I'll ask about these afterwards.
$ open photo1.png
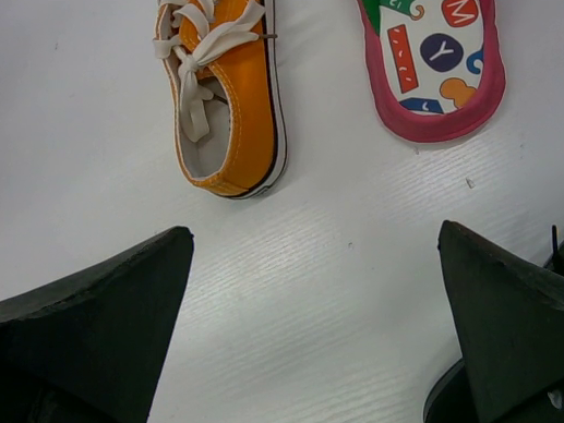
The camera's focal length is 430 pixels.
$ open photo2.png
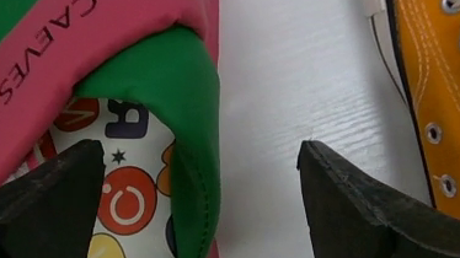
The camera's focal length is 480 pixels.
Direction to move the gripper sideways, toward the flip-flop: left.
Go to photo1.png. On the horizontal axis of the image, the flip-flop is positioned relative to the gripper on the right.
